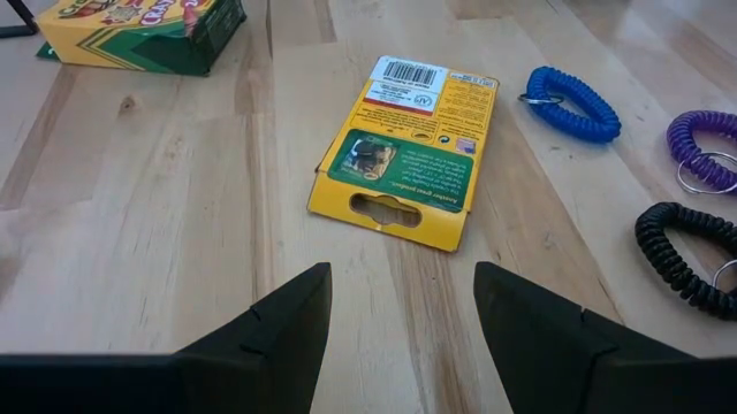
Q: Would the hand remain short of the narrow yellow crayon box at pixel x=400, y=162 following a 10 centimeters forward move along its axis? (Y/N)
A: N.
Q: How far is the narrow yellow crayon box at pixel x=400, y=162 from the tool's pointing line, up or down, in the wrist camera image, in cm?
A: 1.7 up
